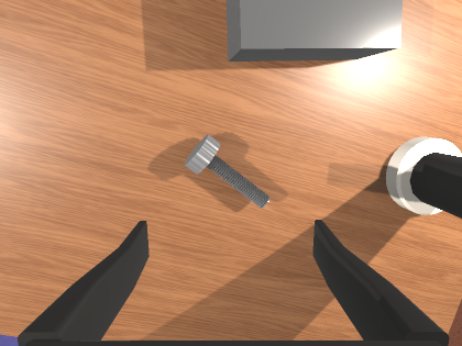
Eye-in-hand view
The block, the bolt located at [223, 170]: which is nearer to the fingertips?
the bolt
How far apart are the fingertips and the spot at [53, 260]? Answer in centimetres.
24.0 cm
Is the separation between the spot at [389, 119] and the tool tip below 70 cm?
yep
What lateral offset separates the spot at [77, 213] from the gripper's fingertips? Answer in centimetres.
left: 15.5 cm
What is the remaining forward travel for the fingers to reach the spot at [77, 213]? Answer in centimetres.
13.2 cm
